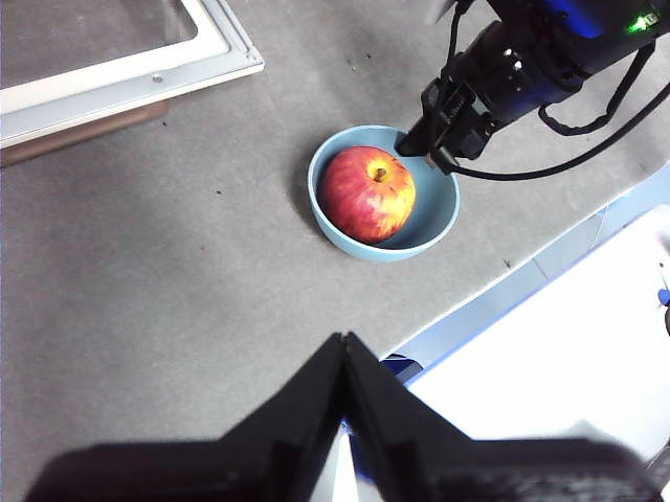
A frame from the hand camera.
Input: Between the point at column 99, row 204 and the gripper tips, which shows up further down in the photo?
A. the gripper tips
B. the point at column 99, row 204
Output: A.
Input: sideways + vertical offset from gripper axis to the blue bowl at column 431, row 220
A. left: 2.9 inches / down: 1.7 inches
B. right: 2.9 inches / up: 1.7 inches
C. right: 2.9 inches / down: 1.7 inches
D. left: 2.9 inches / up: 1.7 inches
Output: C.
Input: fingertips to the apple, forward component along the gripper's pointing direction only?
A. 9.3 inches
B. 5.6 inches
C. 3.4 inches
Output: A.
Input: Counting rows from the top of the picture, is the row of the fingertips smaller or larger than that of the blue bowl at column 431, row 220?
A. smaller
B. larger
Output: B.
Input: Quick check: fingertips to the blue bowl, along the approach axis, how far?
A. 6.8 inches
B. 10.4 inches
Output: B.
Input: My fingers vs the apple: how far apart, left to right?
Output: Right: 0.7 inches
